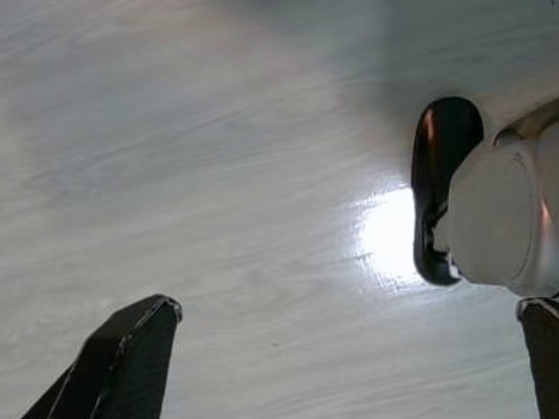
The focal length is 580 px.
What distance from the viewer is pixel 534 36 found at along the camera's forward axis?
530mm

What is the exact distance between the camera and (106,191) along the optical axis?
2.040ft

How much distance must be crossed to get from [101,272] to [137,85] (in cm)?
20.4

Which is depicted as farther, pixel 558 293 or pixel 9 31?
pixel 9 31

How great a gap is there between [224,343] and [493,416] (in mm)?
308

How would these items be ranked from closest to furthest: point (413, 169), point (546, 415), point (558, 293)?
1. point (546, 415)
2. point (558, 293)
3. point (413, 169)

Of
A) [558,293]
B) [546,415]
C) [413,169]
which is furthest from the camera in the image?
[413,169]

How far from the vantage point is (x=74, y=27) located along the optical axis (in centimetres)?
60.6

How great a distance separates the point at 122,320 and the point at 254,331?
546 millimetres

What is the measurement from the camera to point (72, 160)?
2.048 ft

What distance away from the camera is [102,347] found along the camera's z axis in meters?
0.08

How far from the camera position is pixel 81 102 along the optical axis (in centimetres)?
61.2

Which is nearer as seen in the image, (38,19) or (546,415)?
(546,415)

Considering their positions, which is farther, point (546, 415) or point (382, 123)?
point (382, 123)

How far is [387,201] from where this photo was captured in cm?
58.0

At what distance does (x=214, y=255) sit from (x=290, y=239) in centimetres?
8.4

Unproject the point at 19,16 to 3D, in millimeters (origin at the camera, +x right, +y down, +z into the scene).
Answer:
(-263, -194, 613)

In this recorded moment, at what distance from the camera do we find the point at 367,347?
60.9cm

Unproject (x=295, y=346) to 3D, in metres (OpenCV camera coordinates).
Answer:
(0.017, 0.150, 0.622)

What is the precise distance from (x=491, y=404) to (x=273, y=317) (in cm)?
25.6

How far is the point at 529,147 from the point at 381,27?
34.5cm

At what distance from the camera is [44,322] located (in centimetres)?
65.8

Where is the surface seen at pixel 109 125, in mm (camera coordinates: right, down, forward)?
(-174, -86, 611)
